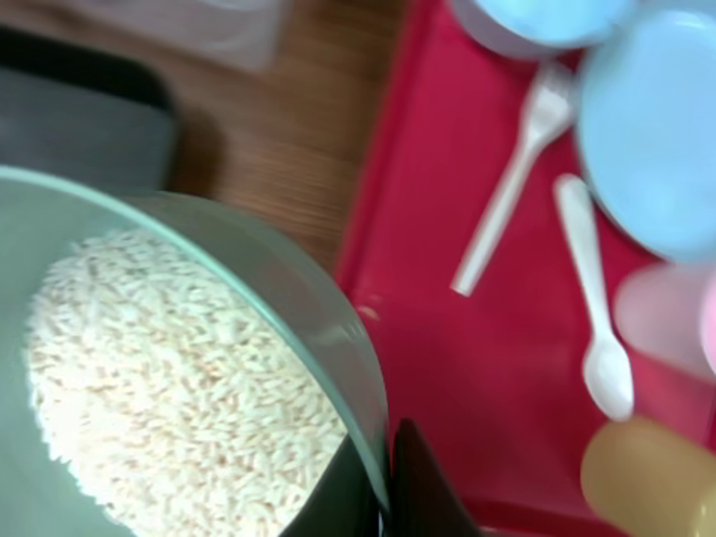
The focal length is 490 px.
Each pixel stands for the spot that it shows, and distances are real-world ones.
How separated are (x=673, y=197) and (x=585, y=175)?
7.3 cm

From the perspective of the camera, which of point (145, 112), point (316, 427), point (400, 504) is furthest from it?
point (145, 112)

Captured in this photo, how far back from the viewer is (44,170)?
272mm

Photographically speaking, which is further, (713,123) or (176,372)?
(713,123)

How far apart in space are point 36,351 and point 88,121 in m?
0.195

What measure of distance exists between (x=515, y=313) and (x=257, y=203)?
6.87 inches

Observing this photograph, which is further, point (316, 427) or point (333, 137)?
point (333, 137)

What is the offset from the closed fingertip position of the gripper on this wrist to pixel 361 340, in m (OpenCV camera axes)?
(-0.004, -0.018, 0.010)

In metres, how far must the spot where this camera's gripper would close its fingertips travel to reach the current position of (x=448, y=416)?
0.219

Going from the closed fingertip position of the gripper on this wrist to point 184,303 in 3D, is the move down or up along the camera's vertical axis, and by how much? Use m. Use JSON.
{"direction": "up", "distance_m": 0.026}

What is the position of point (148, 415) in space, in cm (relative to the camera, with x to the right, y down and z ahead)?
(-5.2, 3.7, 12.4)

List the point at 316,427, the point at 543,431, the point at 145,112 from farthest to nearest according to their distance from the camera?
the point at 543,431, the point at 145,112, the point at 316,427

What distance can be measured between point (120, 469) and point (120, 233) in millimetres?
61

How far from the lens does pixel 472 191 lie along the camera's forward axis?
0.303 meters

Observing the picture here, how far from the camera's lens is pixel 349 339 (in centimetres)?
9.6

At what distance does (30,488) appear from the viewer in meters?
0.123

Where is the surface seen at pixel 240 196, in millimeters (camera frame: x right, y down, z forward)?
(-68, -42, 289)

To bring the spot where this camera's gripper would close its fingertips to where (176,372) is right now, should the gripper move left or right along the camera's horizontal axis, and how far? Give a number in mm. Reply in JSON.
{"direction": "left", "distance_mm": 49}

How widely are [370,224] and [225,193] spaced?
0.086m

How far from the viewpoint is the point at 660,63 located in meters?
0.318

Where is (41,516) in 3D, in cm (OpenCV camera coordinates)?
(-7.8, 6.1, 12.4)

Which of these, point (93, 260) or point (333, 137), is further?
point (333, 137)

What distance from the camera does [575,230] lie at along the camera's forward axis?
1.000ft

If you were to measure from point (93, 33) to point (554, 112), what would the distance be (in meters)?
0.272

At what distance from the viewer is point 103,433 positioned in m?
0.126

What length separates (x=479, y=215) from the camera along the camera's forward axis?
30.3cm

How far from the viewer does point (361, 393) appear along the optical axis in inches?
3.35
